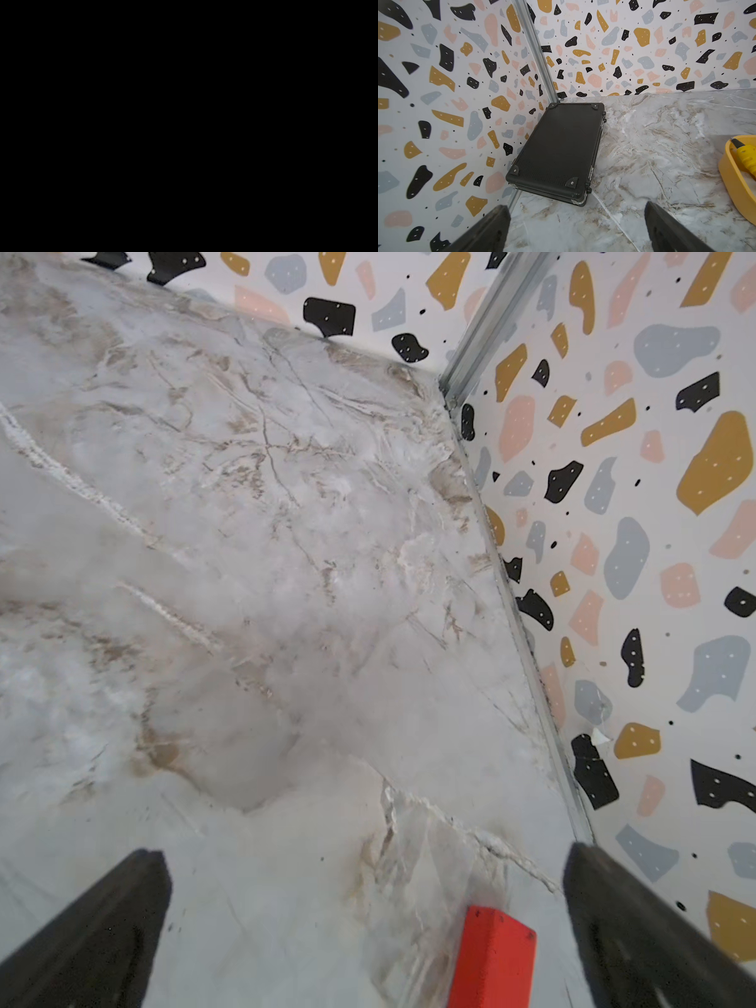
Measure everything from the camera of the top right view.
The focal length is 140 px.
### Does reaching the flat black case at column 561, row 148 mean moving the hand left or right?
left

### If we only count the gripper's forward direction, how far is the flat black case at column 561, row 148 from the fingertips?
about 0.253 metres

